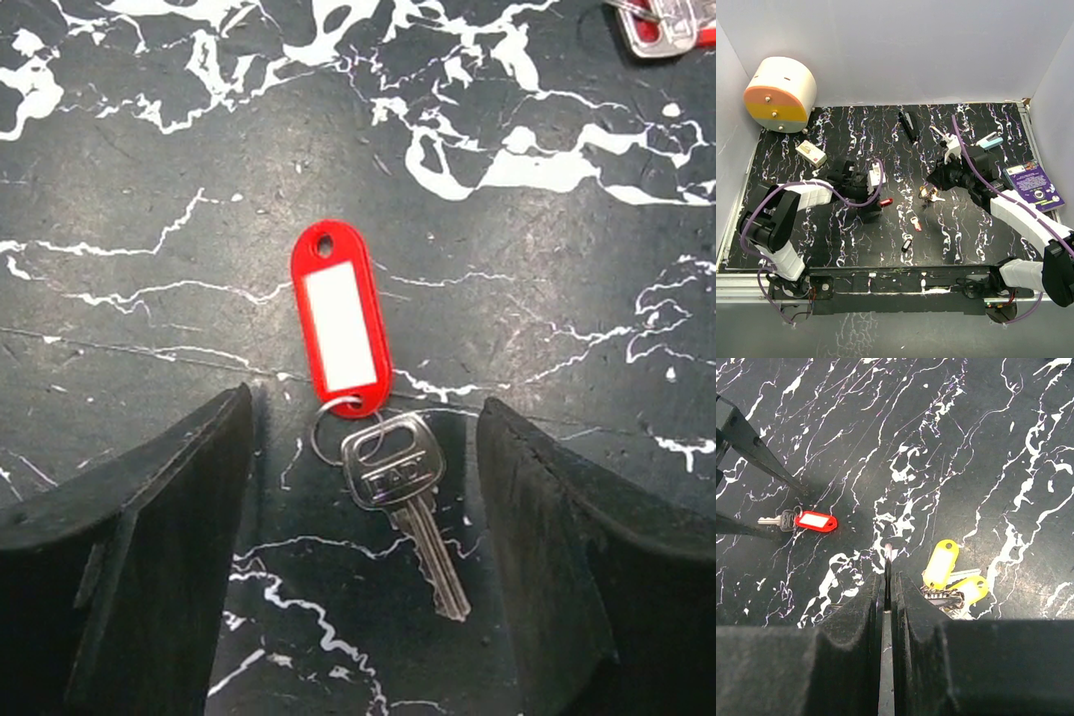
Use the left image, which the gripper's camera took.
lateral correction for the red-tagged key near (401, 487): right
